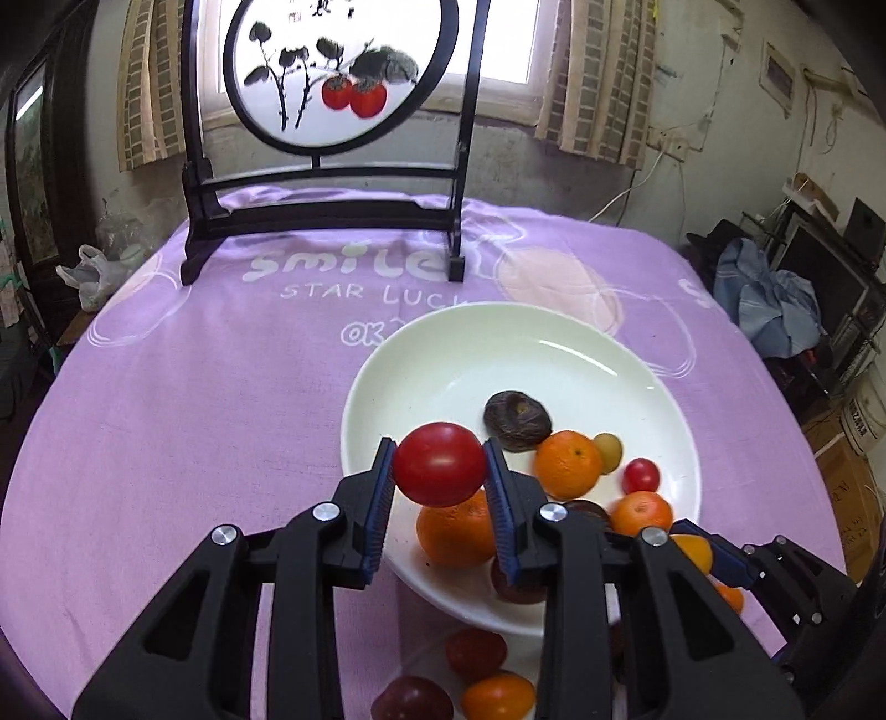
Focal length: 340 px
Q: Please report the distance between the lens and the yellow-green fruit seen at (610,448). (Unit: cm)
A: 20.5 cm.
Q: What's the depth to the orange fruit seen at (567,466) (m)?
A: 0.184 m.
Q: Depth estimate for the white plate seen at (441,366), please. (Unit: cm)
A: 26.1 cm.
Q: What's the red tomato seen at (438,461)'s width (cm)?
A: 3.0 cm.
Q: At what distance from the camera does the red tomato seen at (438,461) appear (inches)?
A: 4.0 in.
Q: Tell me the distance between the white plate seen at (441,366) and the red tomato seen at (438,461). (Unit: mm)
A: 162 mm.
